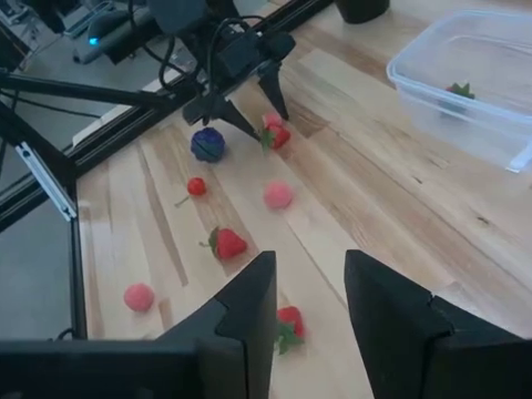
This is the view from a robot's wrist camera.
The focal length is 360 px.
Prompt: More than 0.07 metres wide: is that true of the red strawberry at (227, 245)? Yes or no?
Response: No

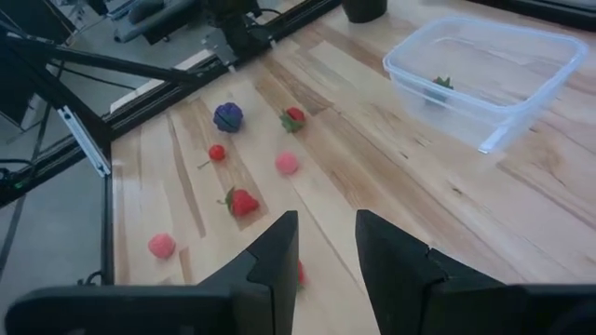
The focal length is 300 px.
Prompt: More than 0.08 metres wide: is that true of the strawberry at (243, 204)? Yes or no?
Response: No

